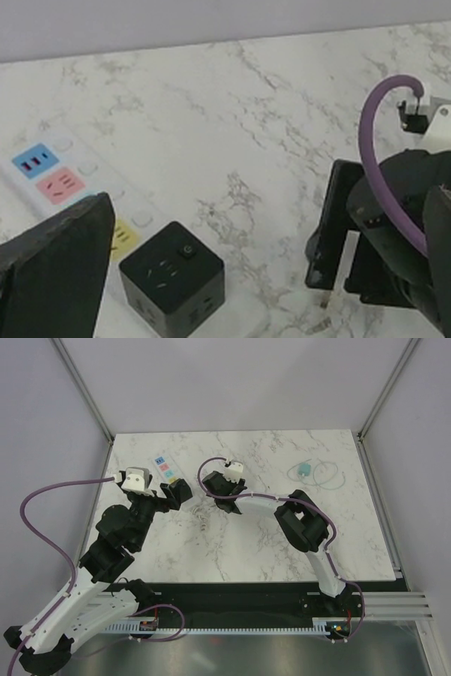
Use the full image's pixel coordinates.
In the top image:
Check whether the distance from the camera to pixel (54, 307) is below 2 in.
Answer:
No
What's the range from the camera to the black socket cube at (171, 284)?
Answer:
17.2 in
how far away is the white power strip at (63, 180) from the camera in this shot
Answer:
22.6 in
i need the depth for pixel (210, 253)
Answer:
17.9 in
